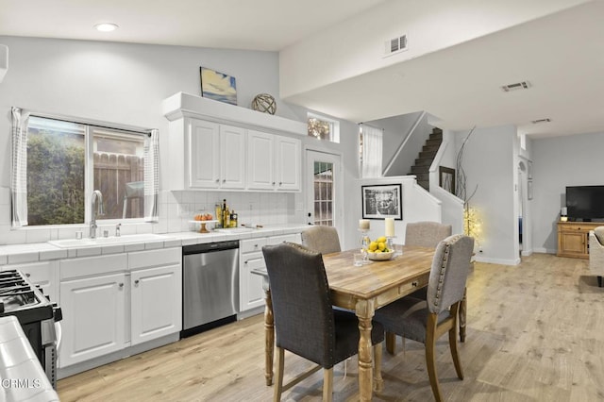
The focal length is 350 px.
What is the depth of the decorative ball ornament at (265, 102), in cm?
453.5
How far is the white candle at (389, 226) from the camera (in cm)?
295.3
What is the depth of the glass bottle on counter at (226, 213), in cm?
416.0
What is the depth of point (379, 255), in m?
2.723
